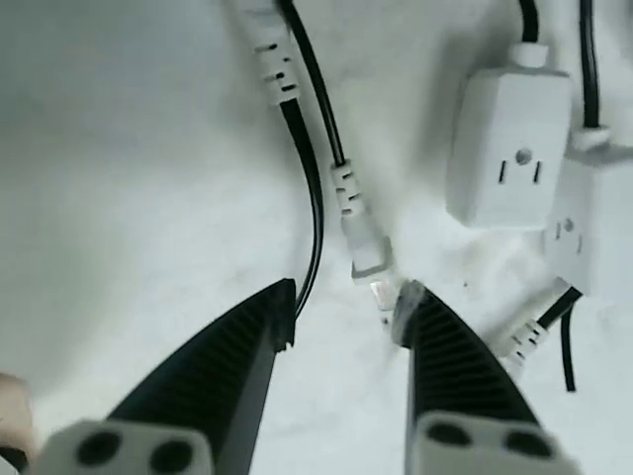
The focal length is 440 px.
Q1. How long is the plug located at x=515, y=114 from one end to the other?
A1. Roughly 5.5 cm

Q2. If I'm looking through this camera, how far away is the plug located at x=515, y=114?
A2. Roughly 13.2 cm

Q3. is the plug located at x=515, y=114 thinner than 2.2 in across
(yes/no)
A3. Yes

